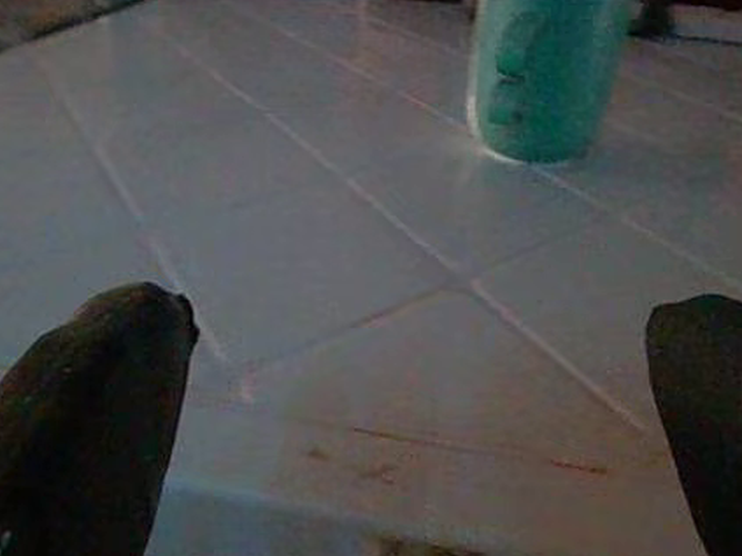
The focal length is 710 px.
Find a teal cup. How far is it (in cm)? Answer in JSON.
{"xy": [551, 28], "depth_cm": 34.1}
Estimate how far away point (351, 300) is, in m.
0.270
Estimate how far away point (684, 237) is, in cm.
33.3
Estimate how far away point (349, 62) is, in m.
0.569
